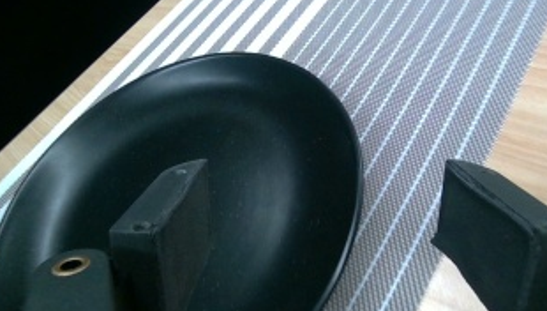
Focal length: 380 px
Question: Is the distance from the camera to pixel (173,89) greater than the distance to pixel (200,301)?
1) No
2) Yes
Answer: 2) Yes

Question: please estimate depth for pixel (156,39)
1) 9.3 inches
2) 19.9 inches
3) 13.6 inches
Answer: 3) 13.6 inches

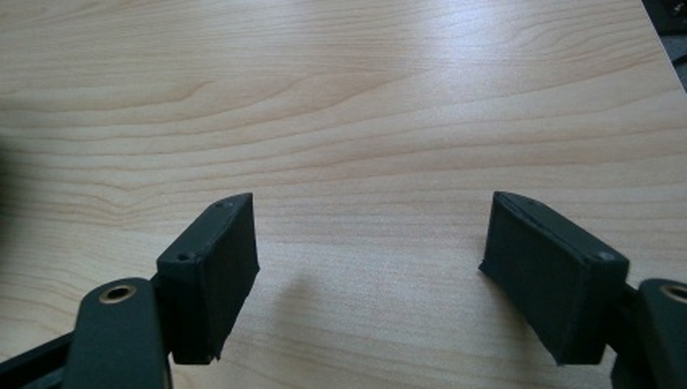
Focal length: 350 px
Question: Is the distance from the camera to pixel (34,114) greater than the distance to pixel (156,240)?
1) Yes
2) No
Answer: 1) Yes

Question: please estimate depth for pixel (187,72)
1) 1.6 inches
2) 16.2 inches
3) 3.5 inches
4) 7.5 inches
Answer: 4) 7.5 inches

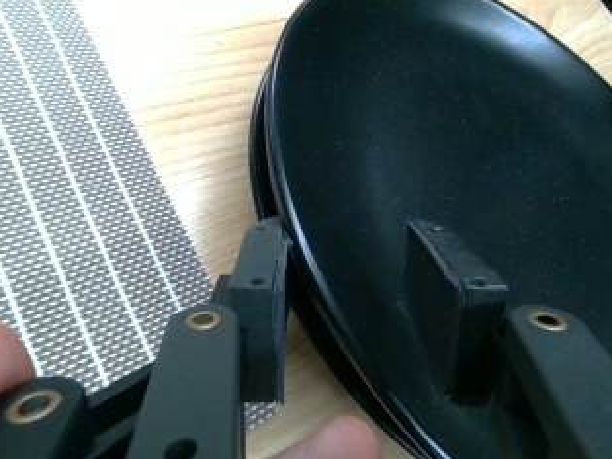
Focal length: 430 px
Question: Is the distance from the camera to pixel (450,196) greater than the distance to pixel (137,143)?
1) No
2) Yes
Answer: 2) Yes

Question: please estimate depth for pixel (233,366)
1) 1.4 inches
2) 2.3 inches
3) 4.0 inches
Answer: 2) 2.3 inches

